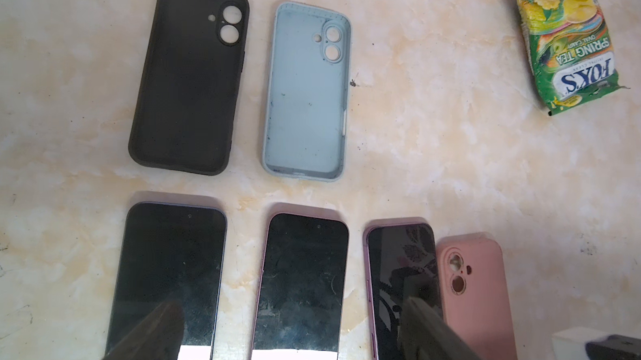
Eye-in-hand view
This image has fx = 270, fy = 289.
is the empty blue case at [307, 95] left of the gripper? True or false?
False

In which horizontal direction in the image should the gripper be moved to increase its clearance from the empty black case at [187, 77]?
Right

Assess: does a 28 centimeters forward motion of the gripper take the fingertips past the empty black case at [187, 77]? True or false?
True

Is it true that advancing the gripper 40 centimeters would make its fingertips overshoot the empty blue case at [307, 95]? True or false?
True

